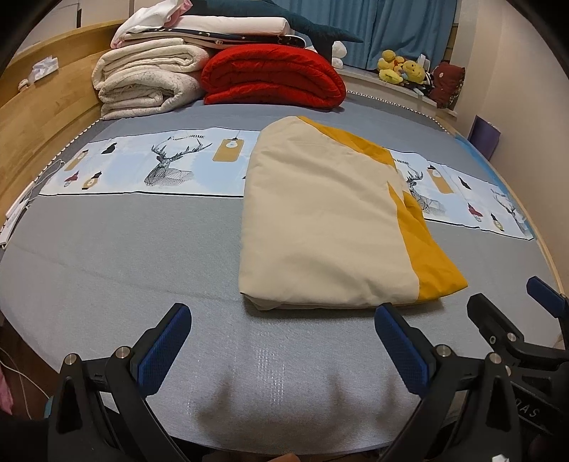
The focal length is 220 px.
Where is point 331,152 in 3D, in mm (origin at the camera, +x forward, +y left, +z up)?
(357, -85, 155)

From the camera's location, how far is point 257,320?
0.252 metres

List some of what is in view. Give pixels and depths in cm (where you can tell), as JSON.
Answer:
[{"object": "wooden headboard", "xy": [43, 107]}, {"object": "grey bed", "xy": [125, 256], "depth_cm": 29.1}, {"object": "red quilt", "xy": [274, 78], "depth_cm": 62.1}]

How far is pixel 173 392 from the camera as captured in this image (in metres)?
0.183

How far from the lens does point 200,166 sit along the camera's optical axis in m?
0.445

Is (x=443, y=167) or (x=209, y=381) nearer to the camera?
(x=209, y=381)

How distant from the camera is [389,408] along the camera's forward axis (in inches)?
7.18

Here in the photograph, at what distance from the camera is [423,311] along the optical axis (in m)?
0.266

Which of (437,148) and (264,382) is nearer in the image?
(264,382)

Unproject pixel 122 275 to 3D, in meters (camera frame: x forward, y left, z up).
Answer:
(0.271, 0.251, -0.055)

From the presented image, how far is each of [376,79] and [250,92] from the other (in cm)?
81.8

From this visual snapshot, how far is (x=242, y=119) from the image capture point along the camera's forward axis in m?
0.619

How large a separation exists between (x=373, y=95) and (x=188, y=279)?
1.356 meters

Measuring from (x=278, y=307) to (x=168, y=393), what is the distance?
0.175 meters

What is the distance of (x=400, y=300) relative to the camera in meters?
0.232

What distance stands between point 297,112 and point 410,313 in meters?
0.724

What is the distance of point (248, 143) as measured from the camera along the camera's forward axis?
1.711ft

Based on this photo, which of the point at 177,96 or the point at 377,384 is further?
the point at 177,96
